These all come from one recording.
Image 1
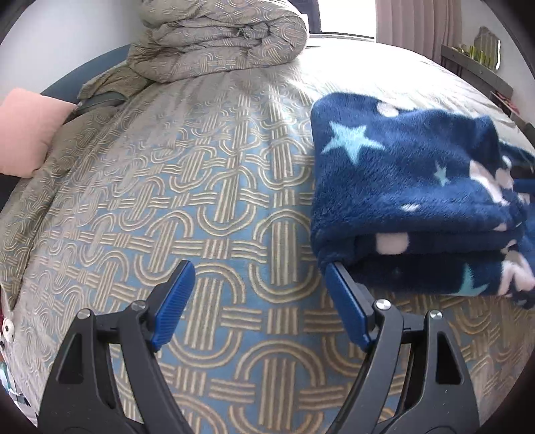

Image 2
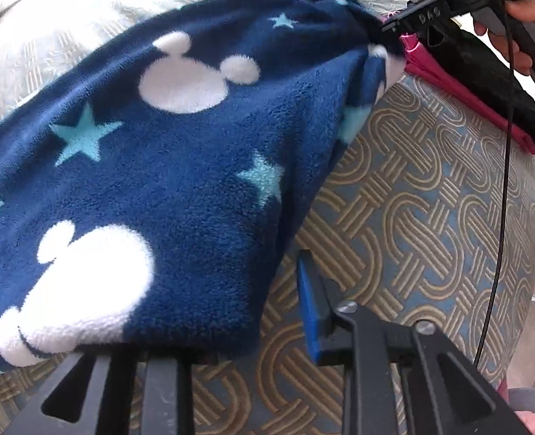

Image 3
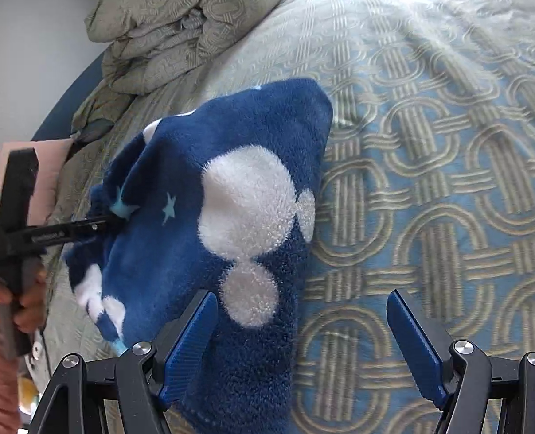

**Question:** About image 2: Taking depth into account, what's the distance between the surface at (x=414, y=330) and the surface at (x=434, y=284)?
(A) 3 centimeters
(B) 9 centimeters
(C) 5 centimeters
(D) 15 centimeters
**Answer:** (B) 9 centimeters

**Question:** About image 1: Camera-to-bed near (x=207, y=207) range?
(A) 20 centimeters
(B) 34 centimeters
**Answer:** (A) 20 centimeters

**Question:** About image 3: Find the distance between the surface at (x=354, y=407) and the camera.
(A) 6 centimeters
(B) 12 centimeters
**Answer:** (B) 12 centimeters

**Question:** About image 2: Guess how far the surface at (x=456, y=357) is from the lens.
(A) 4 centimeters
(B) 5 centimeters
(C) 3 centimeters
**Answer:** (B) 5 centimeters

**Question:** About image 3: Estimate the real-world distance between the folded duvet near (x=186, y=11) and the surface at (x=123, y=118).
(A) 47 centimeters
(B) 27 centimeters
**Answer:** (A) 47 centimeters

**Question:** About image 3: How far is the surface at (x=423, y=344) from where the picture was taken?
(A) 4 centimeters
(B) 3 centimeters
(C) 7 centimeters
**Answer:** (C) 7 centimeters

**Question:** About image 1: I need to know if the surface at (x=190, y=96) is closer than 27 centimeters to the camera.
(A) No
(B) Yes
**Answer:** (A) No

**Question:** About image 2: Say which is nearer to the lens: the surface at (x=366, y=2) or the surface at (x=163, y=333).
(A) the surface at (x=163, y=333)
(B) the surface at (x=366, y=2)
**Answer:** (A) the surface at (x=163, y=333)

